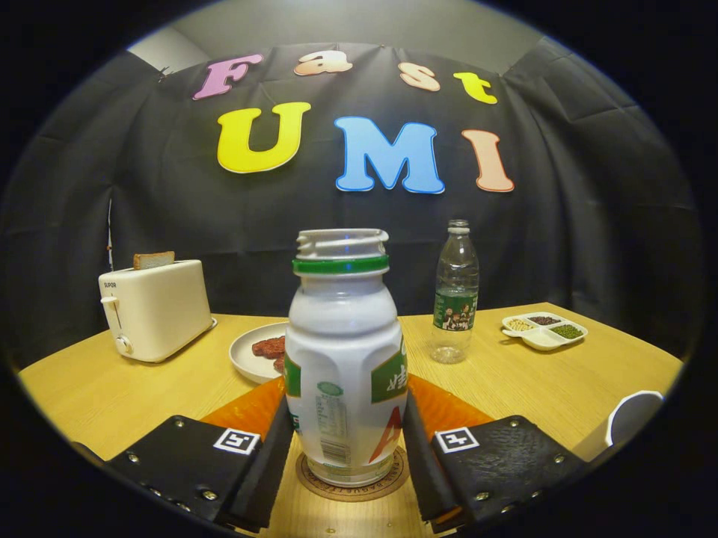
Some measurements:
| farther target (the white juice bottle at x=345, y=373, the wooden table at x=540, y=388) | the wooden table |
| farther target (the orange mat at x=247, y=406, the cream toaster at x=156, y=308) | the cream toaster |
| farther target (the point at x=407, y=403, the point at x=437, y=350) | the point at x=437, y=350 |
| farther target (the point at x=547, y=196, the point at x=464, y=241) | the point at x=547, y=196 |
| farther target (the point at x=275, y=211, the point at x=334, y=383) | the point at x=275, y=211 |
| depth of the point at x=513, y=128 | 70.0 cm |
